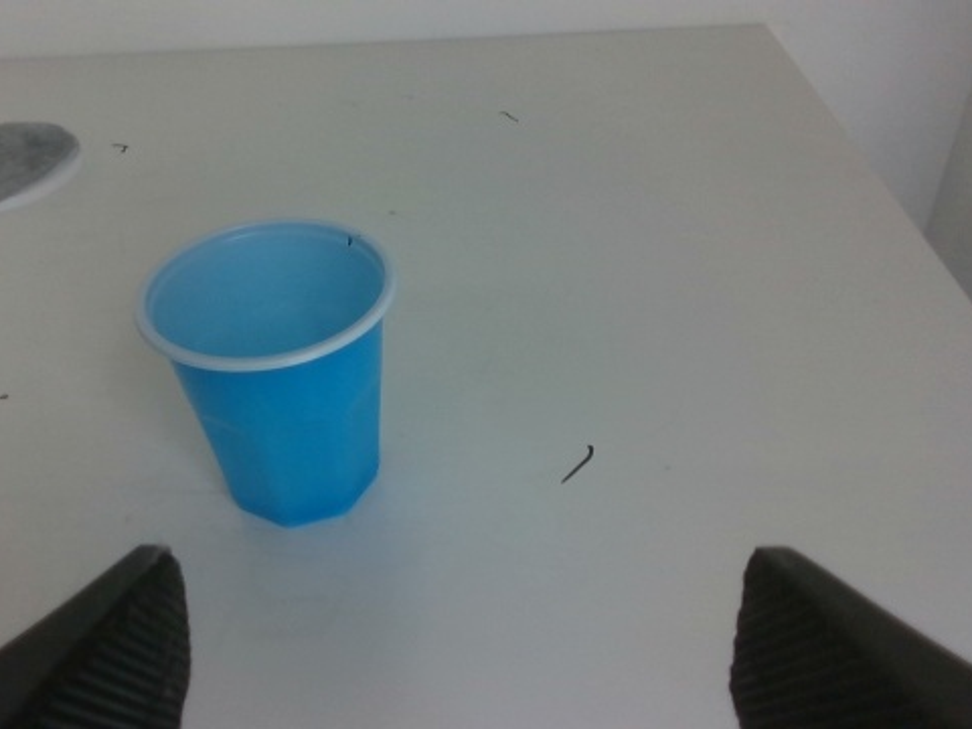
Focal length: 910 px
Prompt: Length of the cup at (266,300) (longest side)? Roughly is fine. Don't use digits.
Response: four inches

